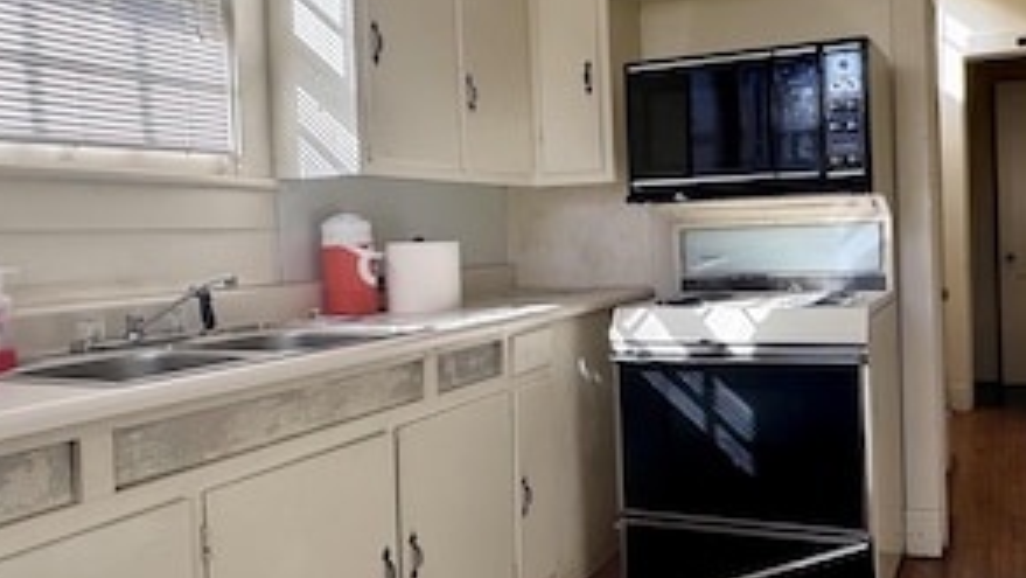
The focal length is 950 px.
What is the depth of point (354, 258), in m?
2.67
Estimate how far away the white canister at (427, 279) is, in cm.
274.4
